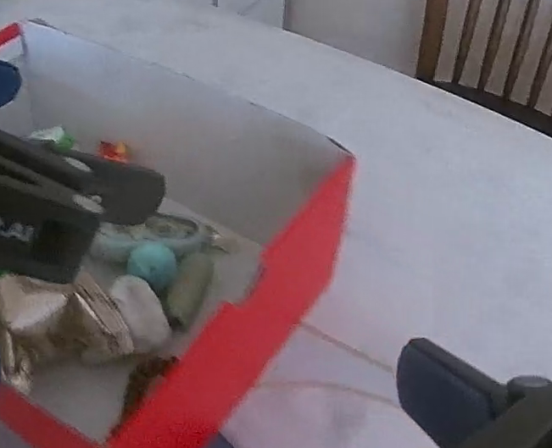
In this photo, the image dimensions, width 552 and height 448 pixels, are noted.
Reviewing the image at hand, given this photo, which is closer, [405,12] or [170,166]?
[170,166]

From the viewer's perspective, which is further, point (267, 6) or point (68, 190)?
point (267, 6)

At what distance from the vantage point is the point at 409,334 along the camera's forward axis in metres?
0.397

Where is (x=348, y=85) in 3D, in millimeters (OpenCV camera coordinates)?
(69, -128, 579)

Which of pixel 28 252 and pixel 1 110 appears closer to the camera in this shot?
pixel 28 252

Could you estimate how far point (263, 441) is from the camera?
339 mm

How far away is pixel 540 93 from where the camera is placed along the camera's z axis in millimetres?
1132

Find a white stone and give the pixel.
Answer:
(137, 304)

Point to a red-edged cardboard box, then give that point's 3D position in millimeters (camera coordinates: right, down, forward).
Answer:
[232, 341], at (-20, 56, 294)

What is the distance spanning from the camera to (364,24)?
1.305 m

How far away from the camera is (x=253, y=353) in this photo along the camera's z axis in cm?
33.4

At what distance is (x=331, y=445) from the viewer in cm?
34.0

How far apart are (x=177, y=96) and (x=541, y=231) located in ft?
0.967

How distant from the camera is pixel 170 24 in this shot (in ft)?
2.109

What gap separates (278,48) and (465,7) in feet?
2.084

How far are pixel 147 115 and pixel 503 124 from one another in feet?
1.083

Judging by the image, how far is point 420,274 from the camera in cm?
43.1

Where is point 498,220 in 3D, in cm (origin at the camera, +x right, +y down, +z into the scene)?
(17.4, -0.2, 47.2)

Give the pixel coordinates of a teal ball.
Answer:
(156, 262)

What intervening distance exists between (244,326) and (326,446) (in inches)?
3.84
